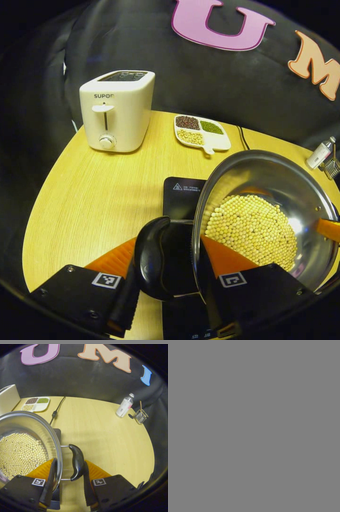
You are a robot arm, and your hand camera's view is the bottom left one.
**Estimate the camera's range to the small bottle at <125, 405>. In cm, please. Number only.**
37.8

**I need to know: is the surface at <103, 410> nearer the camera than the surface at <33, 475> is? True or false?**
false

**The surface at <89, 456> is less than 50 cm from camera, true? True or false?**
true

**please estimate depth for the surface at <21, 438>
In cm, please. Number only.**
16.1

